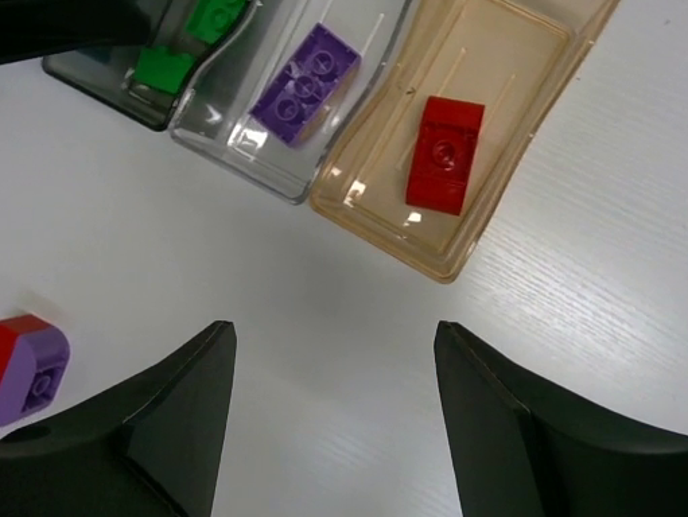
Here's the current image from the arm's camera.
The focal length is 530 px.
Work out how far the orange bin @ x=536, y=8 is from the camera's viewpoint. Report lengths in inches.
11.4 inches

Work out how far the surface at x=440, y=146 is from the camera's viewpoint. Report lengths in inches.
11.3 inches

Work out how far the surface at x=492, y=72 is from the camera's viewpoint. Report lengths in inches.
11.8 inches

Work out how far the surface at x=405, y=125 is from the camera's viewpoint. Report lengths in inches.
12.2 inches

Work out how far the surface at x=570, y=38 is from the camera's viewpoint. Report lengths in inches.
11.4 inches

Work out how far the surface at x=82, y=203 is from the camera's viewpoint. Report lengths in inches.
13.6 inches

